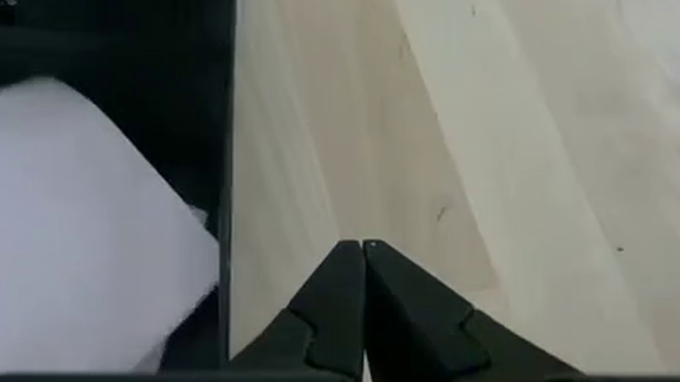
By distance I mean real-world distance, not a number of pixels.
how far apart the spot at pixel (x=251, y=135) and the spot at pixel (x=660, y=68) Answer: 6.5 in
From the camera's point of view, is the spot at pixel (x=660, y=68) more than 4 in away? (yes/no) Answer: yes
Distance from the spot at pixel (x=502, y=63) to the spot at pixel (x=162, y=152)? Answer: 5.1 in
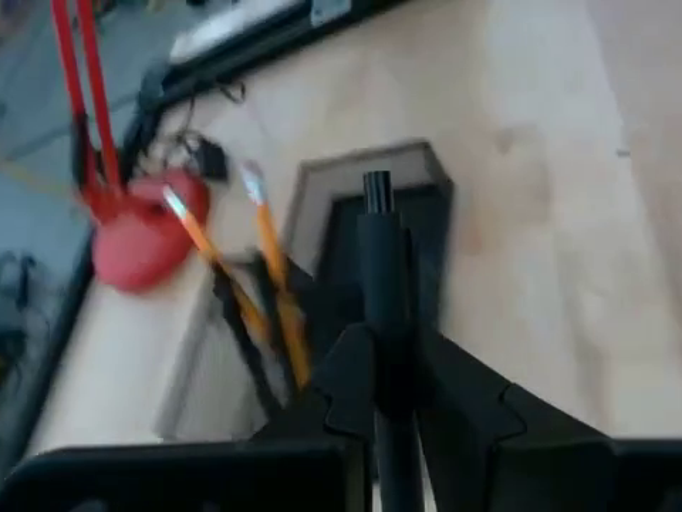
how far apart the black pen at (x=378, y=297) and the spot at pixel (x=101, y=404) Answer: 16.5 in
From the camera's point of view, is the black pen at (x=378, y=297) more than 2 in away? (yes/no) Answer: yes
Distance from the spot at pixel (x=117, y=310) to the spot at pixel (x=185, y=427)? Answer: 7.2 in
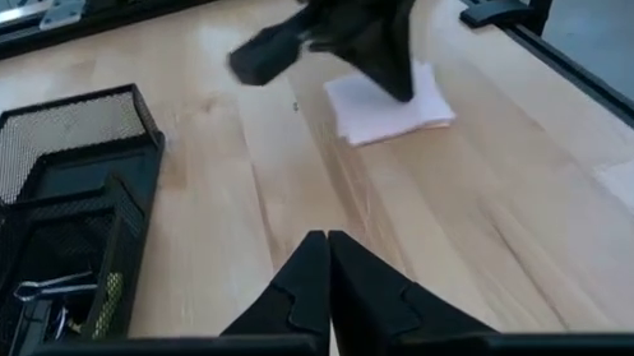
how far apart the spot at pixel (x=493, y=75) and the spot at pixel (x=273, y=259) Answer: 8.5 in
From the camera's point of view, is the spot at pixel (x=280, y=32) more than 20 in away? (yes/no) Answer: no
Distance from the spot at pixel (x=600, y=281) to the spot at pixel (x=280, y=32)? Answer: 8.5 in
